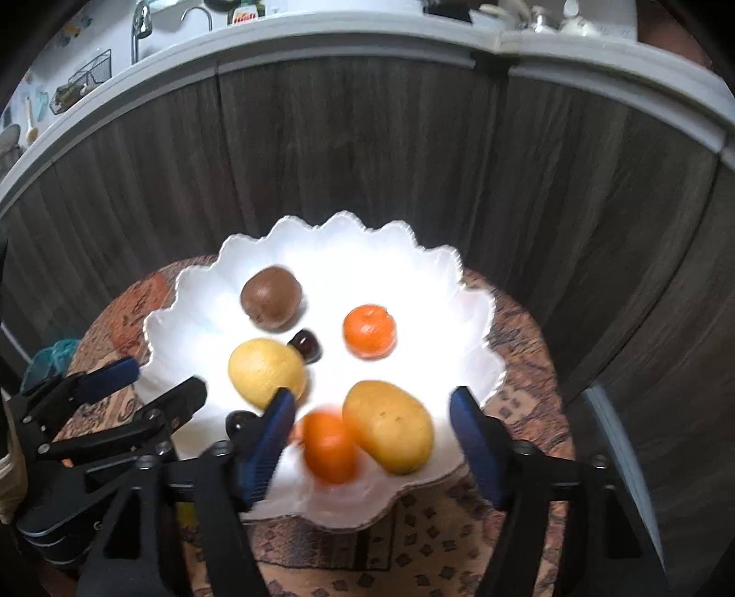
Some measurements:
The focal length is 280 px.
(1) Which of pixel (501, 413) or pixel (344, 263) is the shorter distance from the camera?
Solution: pixel (501, 413)
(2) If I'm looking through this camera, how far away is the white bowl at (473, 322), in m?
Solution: 0.206 m
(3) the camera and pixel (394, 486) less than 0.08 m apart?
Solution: no
